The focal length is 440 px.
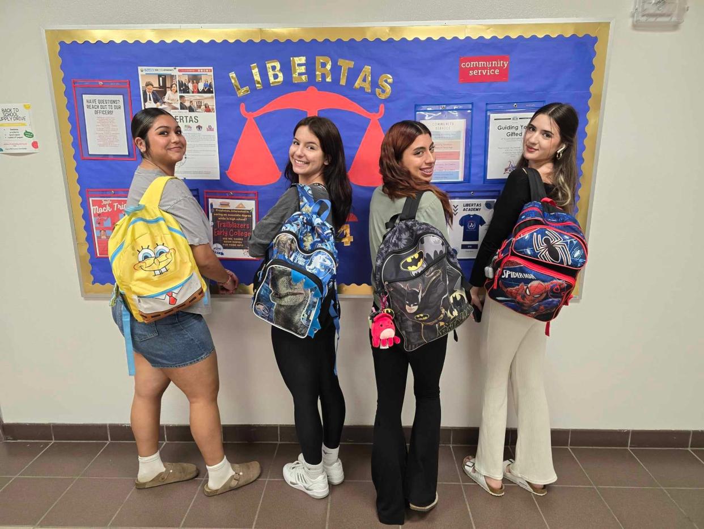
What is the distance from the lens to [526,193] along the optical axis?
1.67 meters

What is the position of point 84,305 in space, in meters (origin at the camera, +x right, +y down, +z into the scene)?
(-1.30, 0.20, 2.14)

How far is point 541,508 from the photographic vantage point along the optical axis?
1.84 metres

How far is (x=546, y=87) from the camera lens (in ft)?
6.01

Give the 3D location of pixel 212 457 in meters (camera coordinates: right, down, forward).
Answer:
(-0.59, 0.82, 1.88)

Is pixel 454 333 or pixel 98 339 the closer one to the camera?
pixel 454 333

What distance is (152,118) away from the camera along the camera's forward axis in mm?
1660

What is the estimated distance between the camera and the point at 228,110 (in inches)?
74.7

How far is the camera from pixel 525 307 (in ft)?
5.30

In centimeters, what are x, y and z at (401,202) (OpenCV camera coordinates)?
(18, -22, 159)

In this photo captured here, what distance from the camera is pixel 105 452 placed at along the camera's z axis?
2.20 meters

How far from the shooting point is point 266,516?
180cm

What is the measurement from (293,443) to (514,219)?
5.01 feet

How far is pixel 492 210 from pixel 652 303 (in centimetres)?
89

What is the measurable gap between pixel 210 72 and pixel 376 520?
77.4 inches

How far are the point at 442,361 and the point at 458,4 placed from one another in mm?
1426

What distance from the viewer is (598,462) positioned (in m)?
2.11

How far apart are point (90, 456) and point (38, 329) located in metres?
0.67

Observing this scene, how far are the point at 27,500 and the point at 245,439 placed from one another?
3.05 feet
